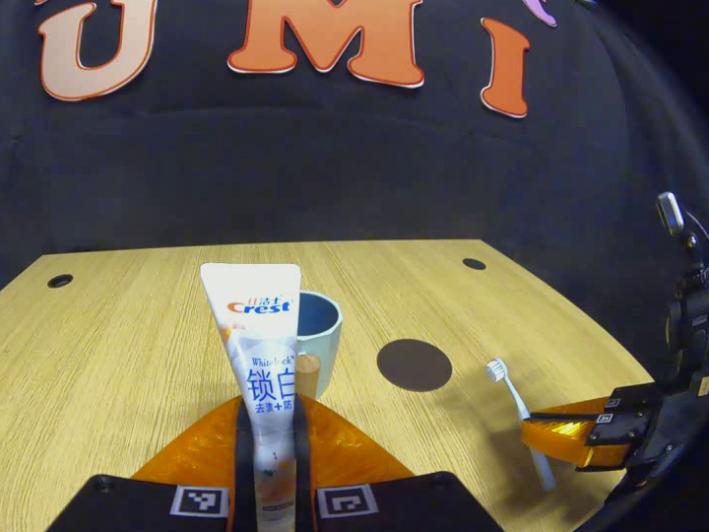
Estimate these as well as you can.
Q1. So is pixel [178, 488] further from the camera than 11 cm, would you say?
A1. nope

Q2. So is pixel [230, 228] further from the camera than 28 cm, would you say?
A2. yep

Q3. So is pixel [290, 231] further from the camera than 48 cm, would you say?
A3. yep

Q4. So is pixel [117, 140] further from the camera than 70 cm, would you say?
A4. nope

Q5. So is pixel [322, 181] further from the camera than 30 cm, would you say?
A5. yep

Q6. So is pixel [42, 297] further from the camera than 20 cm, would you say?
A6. yep

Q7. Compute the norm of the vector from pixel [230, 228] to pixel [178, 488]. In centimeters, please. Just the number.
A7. 60.7

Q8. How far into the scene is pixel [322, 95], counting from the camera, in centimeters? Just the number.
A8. 51.2

